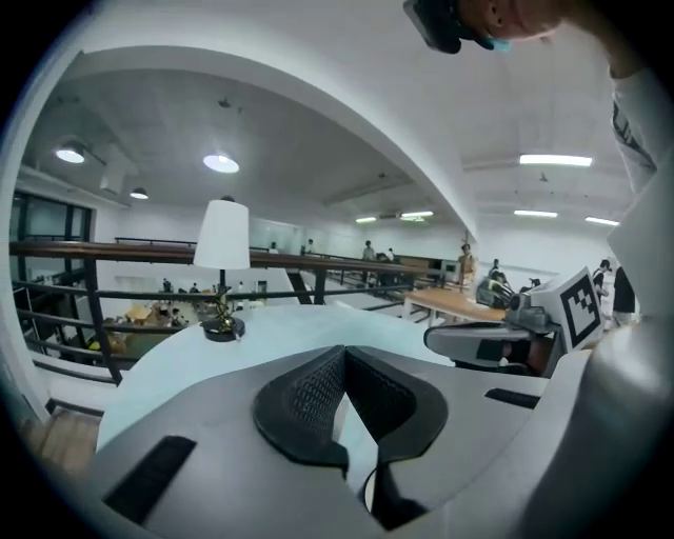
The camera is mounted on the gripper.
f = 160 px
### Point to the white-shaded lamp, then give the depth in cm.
<222, 264>, 34.0 centimetres

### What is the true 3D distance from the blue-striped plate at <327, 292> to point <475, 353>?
The camera can't see the blue-striped plate from here.

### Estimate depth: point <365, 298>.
I'd estimate 402.9 centimetres.

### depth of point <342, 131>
Roughly 229.5 centimetres from the viewpoint.

